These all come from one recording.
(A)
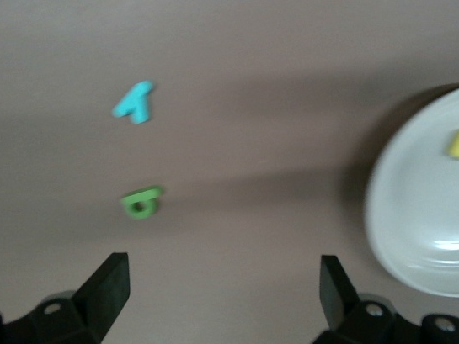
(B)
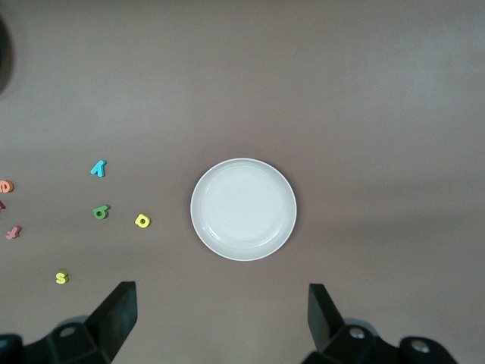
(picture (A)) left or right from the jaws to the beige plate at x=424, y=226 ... right
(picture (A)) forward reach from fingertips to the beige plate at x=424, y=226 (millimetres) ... 124
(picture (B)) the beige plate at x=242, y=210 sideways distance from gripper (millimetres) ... right 12
